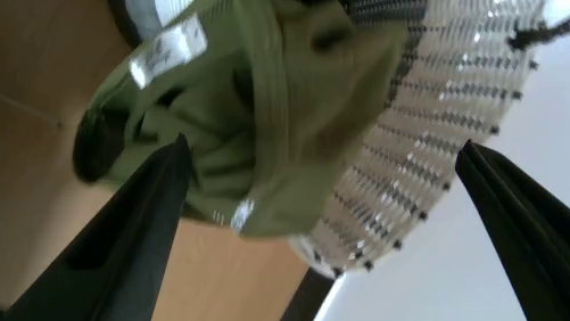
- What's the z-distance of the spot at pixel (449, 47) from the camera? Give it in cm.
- Close to 37.1 centimeters.
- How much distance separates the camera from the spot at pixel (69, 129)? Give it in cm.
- That's 53.9 centimeters.
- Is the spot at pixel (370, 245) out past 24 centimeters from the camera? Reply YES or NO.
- YES
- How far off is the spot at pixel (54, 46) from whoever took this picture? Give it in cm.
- Approximately 50.5 centimeters.
